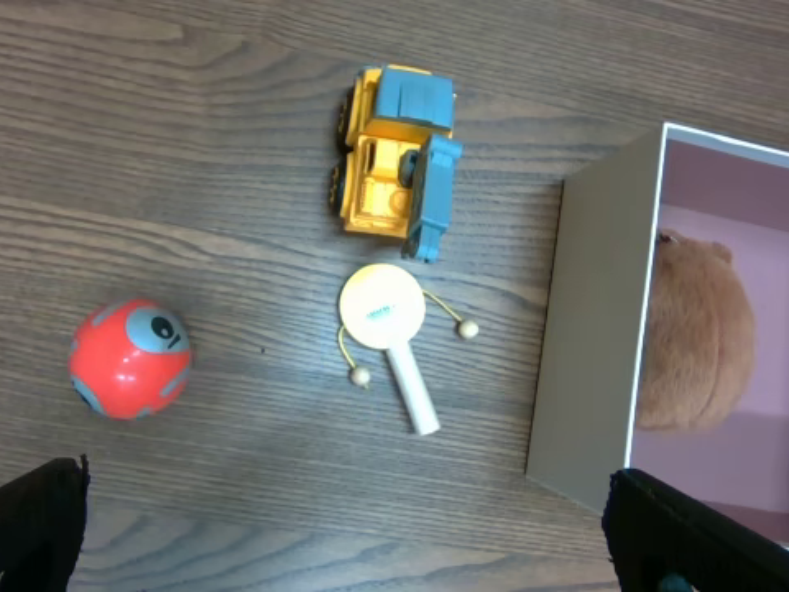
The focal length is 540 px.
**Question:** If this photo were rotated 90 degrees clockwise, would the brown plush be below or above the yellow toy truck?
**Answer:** below

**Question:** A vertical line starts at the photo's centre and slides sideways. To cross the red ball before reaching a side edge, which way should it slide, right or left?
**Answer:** left

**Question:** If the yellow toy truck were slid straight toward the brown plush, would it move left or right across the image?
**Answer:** right

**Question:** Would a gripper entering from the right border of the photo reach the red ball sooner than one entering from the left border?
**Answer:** no

